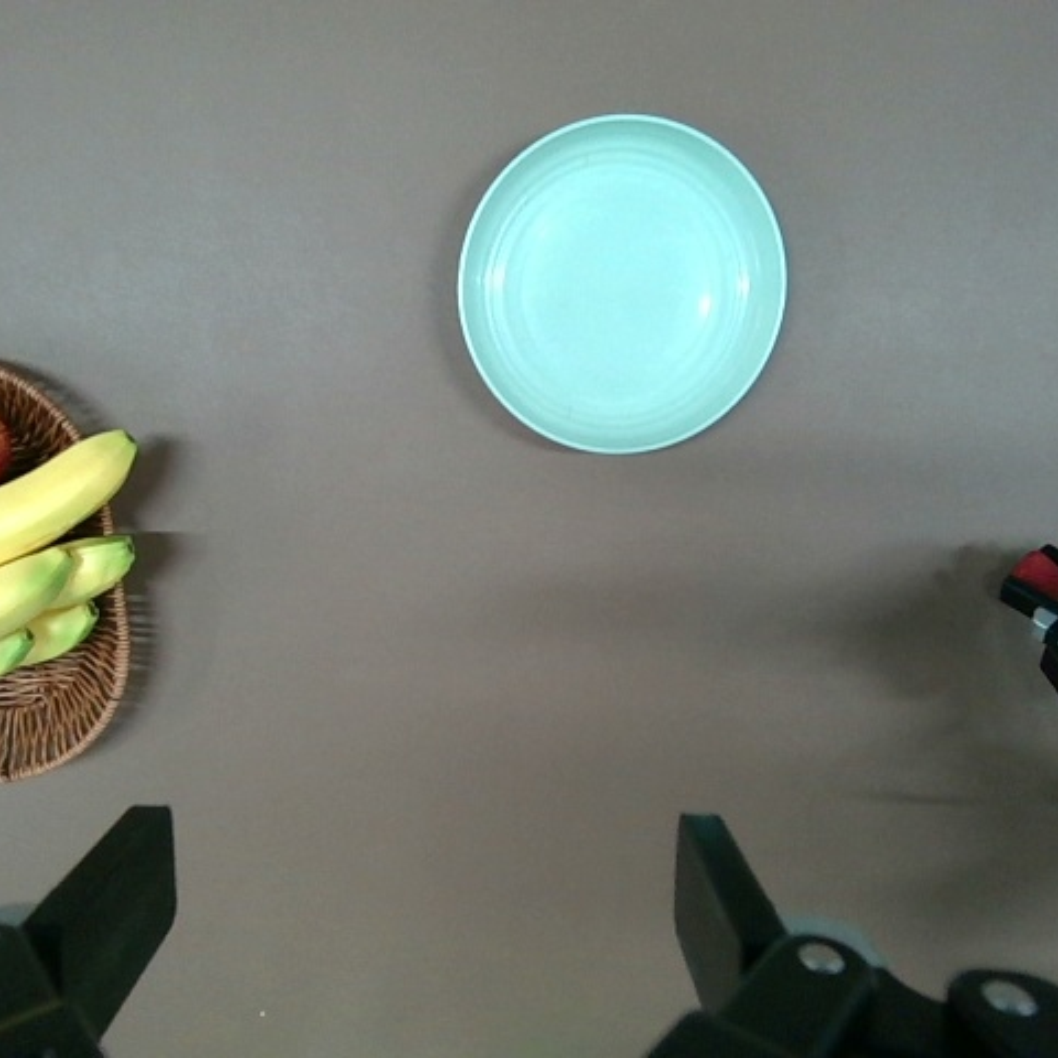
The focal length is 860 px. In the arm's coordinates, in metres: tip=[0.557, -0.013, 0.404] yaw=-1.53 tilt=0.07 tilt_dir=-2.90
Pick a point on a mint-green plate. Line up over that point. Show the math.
Mint-green plate: pixel (622, 263)
Spot straight below the gripper: (456, 537)
Gap right in the picture: about 0.108 m
Gap up in the picture: about 0.172 m
Picture right, in the arm's axes = (cos(yaw), sin(yaw)) = (cos(-1.53), sin(-1.53)) = (0.041, -0.999)
Picture up, in the arm's axes = (-sin(yaw), cos(yaw)) = (0.999, 0.041)
Move = gap right * picture right + gap up * picture up = 0.108 * (0.041, -0.999) + 0.172 * (0.999, 0.041) = (0.176, -0.101) m
Goal = tip + move = (0.557, -0.013) + (0.176, -0.101) = (0.733, -0.114) m
Length of the move = sqrt(0.176^2 + (-0.101)^2) = 0.203 m
Lined up to begin with (within 0.02 m)? 0.203 >= 0.02, so no
